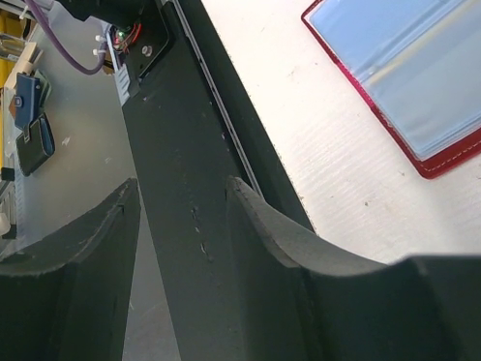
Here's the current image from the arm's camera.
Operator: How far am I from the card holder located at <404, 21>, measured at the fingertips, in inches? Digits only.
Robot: 7.4
